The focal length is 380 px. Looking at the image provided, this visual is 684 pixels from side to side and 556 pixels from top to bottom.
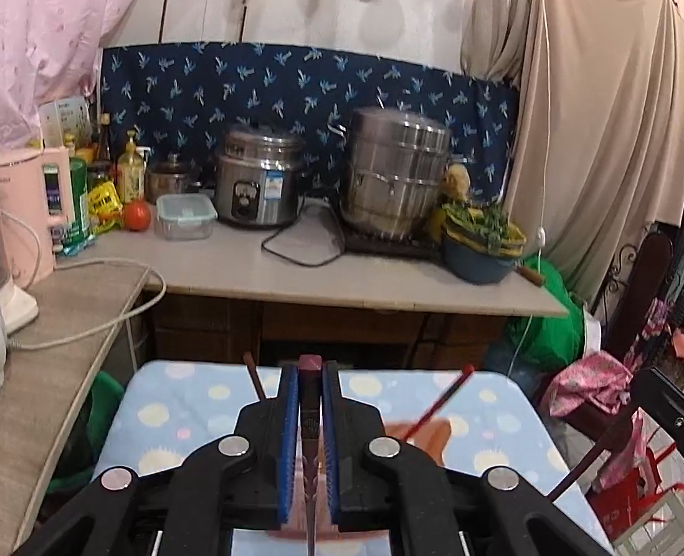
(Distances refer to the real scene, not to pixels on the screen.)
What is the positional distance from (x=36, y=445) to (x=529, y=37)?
160.4 cm

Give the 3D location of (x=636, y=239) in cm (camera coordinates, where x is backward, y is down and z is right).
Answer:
(-122.5, -15.0, 121.9)

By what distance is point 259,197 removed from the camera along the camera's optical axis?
96.3 centimetres

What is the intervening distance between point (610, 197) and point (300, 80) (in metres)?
1.209

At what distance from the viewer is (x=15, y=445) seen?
28.7 centimetres

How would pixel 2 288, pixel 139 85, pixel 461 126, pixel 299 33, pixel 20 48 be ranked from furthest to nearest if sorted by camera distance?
pixel 461 126
pixel 299 33
pixel 139 85
pixel 20 48
pixel 2 288

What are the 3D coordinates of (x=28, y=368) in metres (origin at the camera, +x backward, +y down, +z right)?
(-0.393, 0.130, -0.434)

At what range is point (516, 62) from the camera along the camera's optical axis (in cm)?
112.7

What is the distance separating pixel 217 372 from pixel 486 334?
0.804 meters

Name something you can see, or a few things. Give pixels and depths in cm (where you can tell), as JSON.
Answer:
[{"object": "table", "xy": [508, 429], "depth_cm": 56.2}, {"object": "dark red chopstick", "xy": [310, 466]}]

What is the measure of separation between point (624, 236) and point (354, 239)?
1.157 meters

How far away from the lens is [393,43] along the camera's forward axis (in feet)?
3.872

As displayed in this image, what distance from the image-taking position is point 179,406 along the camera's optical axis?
1.646 ft

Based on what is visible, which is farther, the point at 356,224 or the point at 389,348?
the point at 389,348

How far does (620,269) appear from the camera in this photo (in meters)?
1.280

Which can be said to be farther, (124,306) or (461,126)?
(461,126)

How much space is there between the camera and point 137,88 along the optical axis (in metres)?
1.016

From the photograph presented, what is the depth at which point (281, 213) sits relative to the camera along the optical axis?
103.3cm
